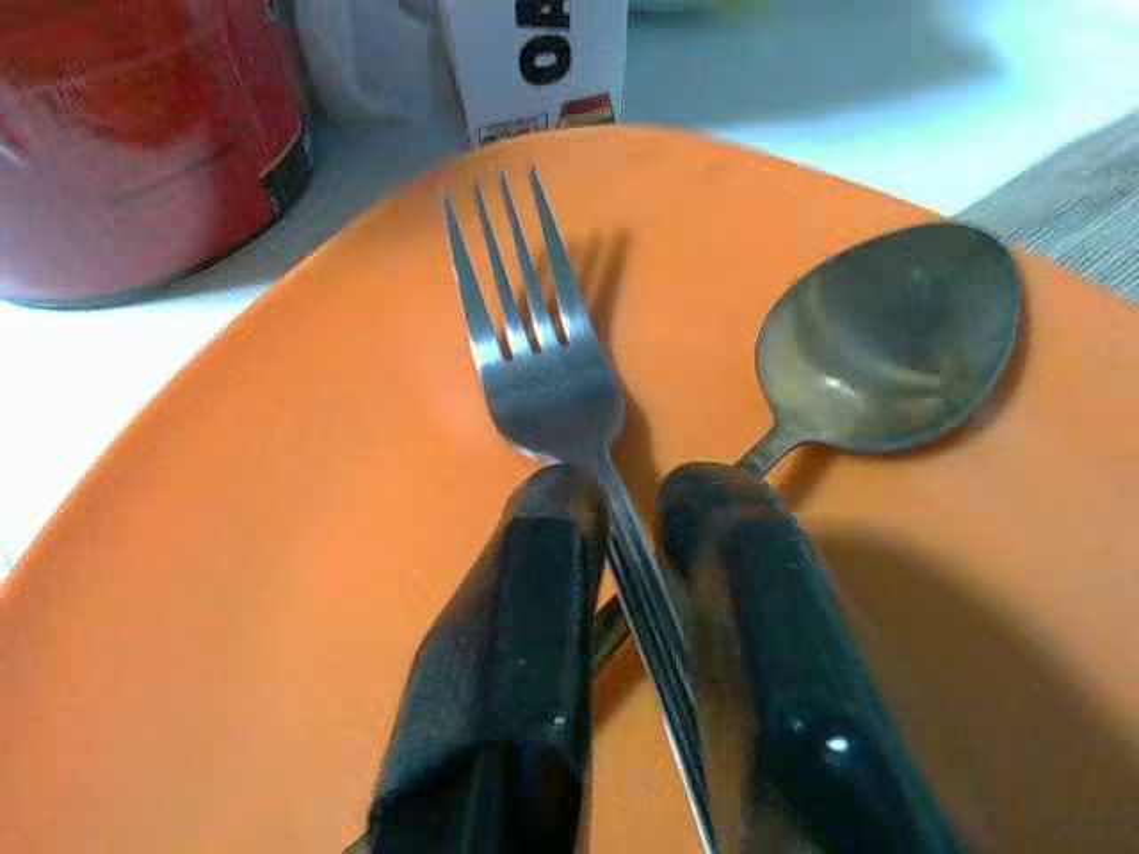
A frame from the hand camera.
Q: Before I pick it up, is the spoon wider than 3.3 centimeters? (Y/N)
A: Y
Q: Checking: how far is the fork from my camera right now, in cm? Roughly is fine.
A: The distance between the lens and the fork is 15 centimeters.
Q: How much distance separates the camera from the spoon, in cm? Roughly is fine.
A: The range from the camera to the spoon is 13 centimeters.
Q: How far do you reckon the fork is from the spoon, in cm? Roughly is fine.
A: As the crow flies, the fork to the spoon is 7 centimeters.
